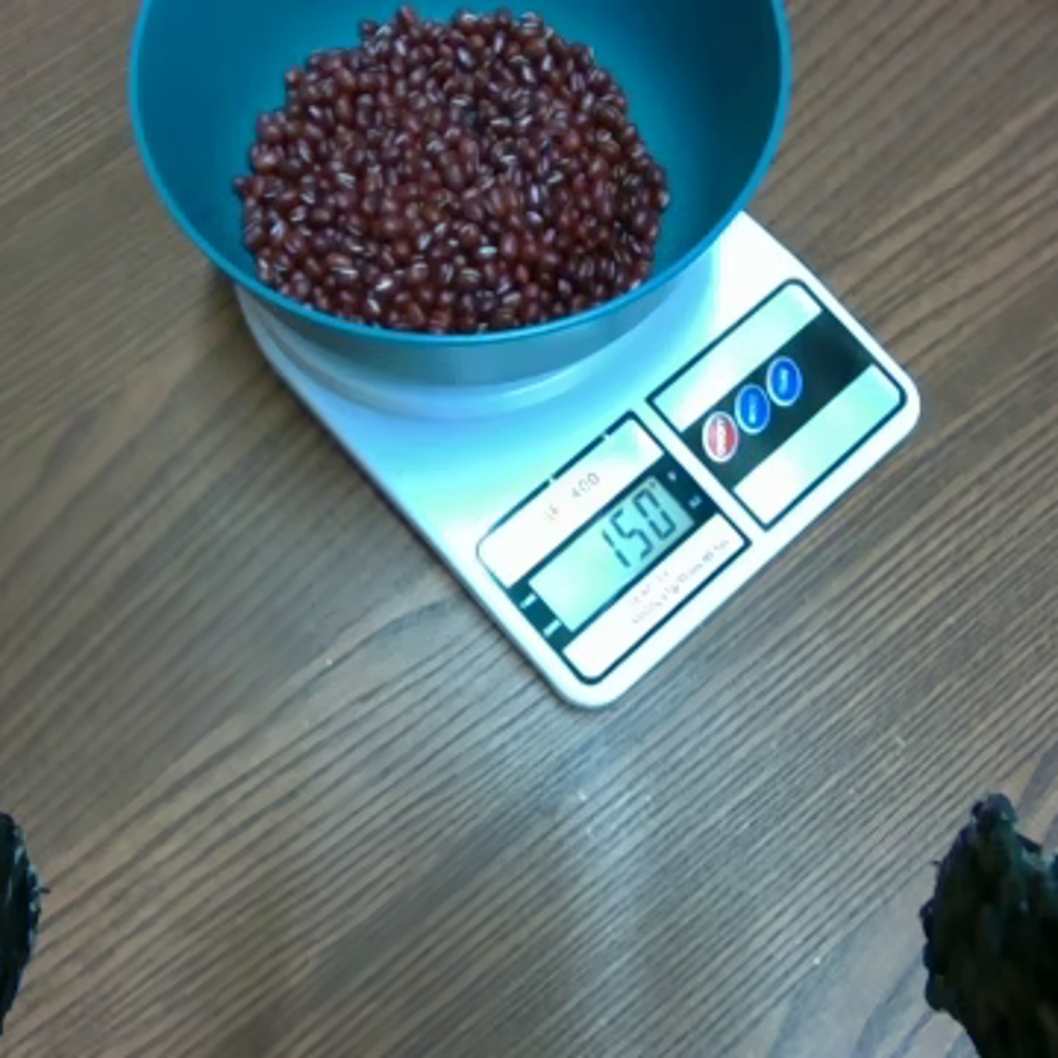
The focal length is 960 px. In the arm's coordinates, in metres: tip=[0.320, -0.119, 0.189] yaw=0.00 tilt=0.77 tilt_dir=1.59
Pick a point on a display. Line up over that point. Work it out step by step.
Display: pixel (615, 530)
Spot straight below the gripper: (509, 854)
Offset right in the image: about 0.032 m
Offset up in the image: about 0.094 m
Image right, in the arm's axes = (cos(yaw), sin(yaw)) = (cos(0.00), sin(0.00)) = (1.000, 0.000)
Image up, in the arm's axes = (-sin(yaw), cos(yaw)) = (0.000, 1.000)
Move = offset right * image right + offset up * image up = 0.032 * (1.000, 0.000) + 0.094 * (0.000, 1.000) = (0.032, 0.094) m
Goal = tip + move = (0.320, -0.119) + (0.032, 0.094) = (0.352, -0.025) m
Distance to move = sqrt(0.032^2 + 0.094^2) = 0.099 m
Lined up before moving (within 0.02 m)? 0.099 >= 0.02, so no
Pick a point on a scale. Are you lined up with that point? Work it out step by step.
Scale: pixel (703, 501)
Spot straight below the gripper: (509, 854)
Offset right in the image: about 0.060 m
Offset up in the image: about 0.104 m
Image right, in the arm's axes = (cos(yaw), sin(yaw)) = (cos(0.00), sin(0.00)) = (1.000, 0.000)
Image up, in the arm's axes = (-sin(yaw), cos(yaw)) = (0.000, 1.000)
Move = offset right * image right + offset up * image up = 0.060 * (1.000, 0.000) + 0.104 * (0.000, 1.000) = (0.060, 0.104) m
Goal = tip + move = (0.320, -0.119) + (0.060, 0.104) = (0.380, -0.015) m
Distance to move = sqrt(0.060^2 + 0.104^2) = 0.120 m
Lined up (within 0.02 m)? 0.120 >= 0.02, so no
